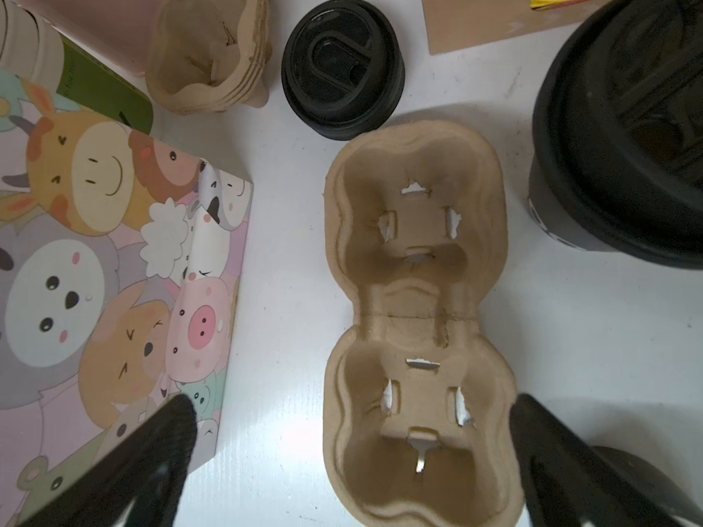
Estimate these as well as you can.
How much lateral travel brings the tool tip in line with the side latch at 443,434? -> This image doesn't seem to have a side latch in it.
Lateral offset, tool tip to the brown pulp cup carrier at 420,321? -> Right: 0.041 m.
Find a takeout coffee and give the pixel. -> 678,144
